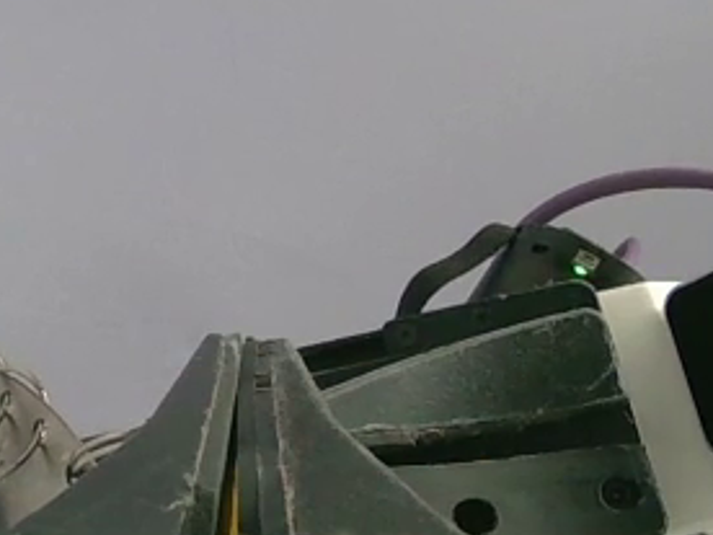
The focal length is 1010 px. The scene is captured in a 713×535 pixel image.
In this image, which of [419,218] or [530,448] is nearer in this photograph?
[530,448]

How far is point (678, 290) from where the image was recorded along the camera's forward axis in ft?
0.80

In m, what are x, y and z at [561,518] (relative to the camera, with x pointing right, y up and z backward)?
(0.041, -0.050, -0.207)

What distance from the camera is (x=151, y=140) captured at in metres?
0.79

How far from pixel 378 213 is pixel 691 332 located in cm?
57.3

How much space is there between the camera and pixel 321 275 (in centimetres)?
82.2

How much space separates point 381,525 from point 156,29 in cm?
73.3

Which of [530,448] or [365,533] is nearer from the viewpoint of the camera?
[365,533]

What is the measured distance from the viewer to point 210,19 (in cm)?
76.4

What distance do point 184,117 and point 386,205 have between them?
17.4 cm

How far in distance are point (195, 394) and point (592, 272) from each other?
0.716ft

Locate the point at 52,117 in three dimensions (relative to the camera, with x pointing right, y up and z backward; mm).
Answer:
(-245, 121, -789)

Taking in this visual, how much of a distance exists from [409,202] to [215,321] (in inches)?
7.46

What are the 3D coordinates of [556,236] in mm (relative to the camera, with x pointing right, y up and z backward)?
(62, 10, -323)

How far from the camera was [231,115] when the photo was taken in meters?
0.79

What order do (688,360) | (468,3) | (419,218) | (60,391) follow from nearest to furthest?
(688,360) < (468,3) < (419,218) < (60,391)

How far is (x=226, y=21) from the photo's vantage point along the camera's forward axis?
76.4cm

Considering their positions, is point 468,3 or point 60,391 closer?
point 468,3

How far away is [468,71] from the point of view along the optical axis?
30.35 inches

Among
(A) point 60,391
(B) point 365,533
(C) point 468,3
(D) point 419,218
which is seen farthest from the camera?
(A) point 60,391

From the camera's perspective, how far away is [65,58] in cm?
77.5

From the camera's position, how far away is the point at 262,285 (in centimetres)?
82.7
